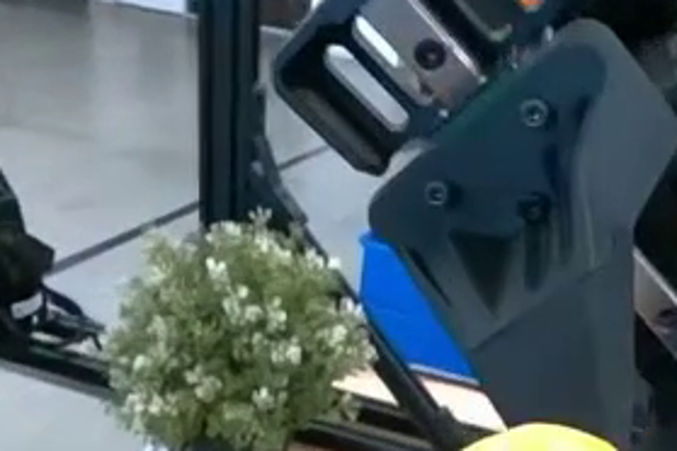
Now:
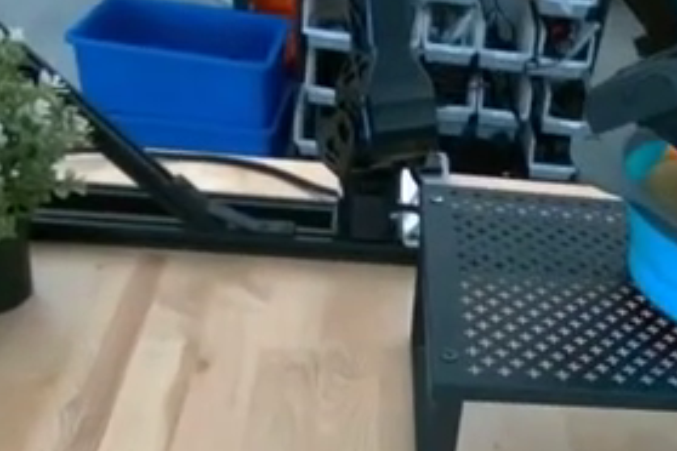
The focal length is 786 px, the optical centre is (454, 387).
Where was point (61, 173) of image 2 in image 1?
[339, 394]
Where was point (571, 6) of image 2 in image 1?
out of view
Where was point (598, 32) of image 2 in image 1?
out of view
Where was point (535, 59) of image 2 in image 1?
out of view
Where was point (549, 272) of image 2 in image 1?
out of view
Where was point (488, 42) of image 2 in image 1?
out of view
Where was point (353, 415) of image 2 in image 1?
out of view
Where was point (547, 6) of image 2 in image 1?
out of view
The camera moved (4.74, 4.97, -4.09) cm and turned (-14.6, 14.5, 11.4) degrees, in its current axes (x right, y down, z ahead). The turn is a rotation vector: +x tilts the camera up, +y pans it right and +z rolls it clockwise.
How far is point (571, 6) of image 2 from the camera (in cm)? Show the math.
In image 1: out of view, so can't triangulate
Estimated depth: about 211.0 cm
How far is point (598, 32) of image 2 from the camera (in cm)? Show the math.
In image 1: out of view, so can't triangulate
Estimated depth: about 219.9 cm
